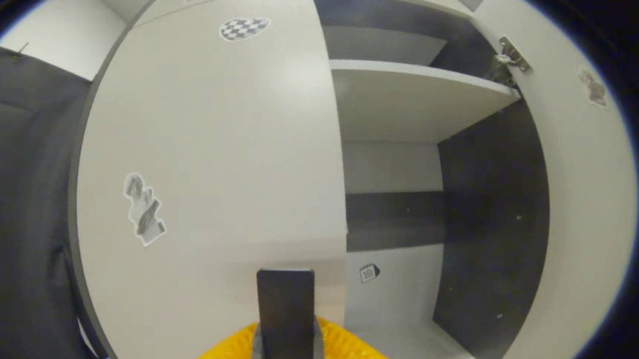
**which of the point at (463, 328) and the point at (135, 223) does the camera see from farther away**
point at (463, 328)

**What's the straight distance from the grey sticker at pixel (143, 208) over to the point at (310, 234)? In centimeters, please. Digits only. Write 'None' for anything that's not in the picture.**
13.1

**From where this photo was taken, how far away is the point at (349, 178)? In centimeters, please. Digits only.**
45.9

